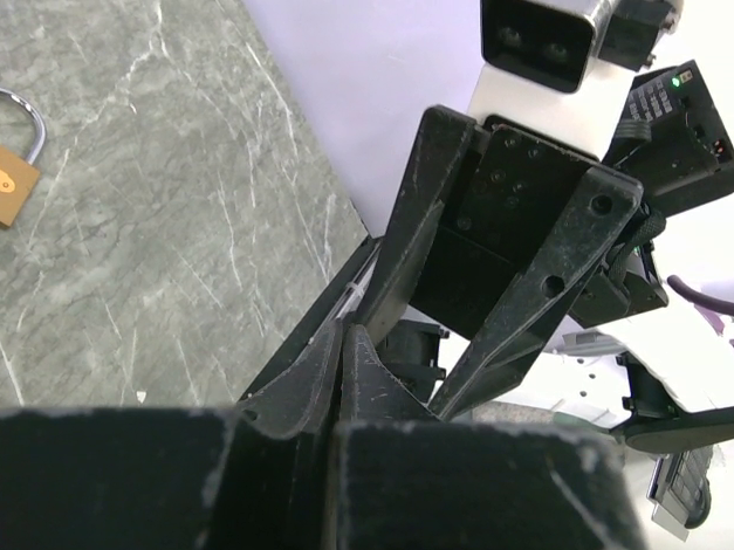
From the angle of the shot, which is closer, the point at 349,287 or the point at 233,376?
the point at 233,376

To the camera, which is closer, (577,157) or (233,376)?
(577,157)

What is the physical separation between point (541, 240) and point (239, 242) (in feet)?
1.237

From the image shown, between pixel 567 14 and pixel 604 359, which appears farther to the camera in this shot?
pixel 604 359

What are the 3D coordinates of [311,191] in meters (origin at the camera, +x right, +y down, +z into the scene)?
(-0.076, -0.115, 0.631)

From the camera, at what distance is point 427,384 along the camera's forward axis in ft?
1.491

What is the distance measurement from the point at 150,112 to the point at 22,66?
10.5 centimetres

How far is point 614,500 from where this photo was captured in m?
0.031

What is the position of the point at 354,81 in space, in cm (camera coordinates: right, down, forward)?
(-1.8, -27.7, 65.5)

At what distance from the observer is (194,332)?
427mm

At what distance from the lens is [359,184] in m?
0.737

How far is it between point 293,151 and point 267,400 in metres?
0.572

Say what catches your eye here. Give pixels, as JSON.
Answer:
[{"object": "brass padlock", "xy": [7, 188]}]

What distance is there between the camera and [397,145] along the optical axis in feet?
2.246

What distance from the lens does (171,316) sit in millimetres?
412

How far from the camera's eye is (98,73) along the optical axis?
40.8 centimetres

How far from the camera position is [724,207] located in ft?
1.950

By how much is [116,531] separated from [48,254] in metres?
0.383
